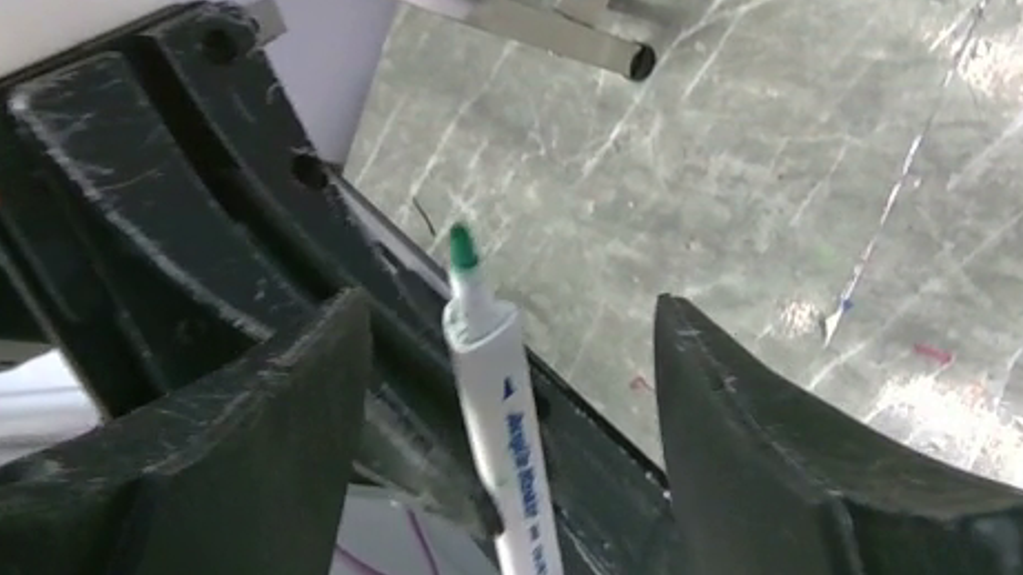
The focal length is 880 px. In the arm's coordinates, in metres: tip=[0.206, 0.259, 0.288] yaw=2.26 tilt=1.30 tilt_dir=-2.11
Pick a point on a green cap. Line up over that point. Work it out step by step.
Green cap: pixel (460, 238)
Spot straight below the gripper: (507, 314)
Gap right in the image: about 0.009 m, after correcting for the viewing angle (in raw pixels, the point is left of the landing spot)
Gap up in the image: about 0.009 m
Image right, in the arm's axes = (cos(yaw), sin(yaw)) = (cos(2.26), sin(2.26)) = (-0.636, 0.772)
Image up, in the arm's axes = (-sin(yaw), cos(yaw)) = (-0.772, -0.636)
Move = gap right * image right + gap up * image up = 0.009 * (-0.636, 0.772) + 0.009 * (-0.772, -0.636) = (-0.013, 0.001) m
Goal = tip + move = (0.206, 0.259) + (-0.013, 0.001) = (0.193, 0.260) m
Length of the move = sqrt((-0.013)^2 + 0.001^2) = 0.013 m
Lined up before moving (within 0.02 m)? 0.013 < 0.02, so yes
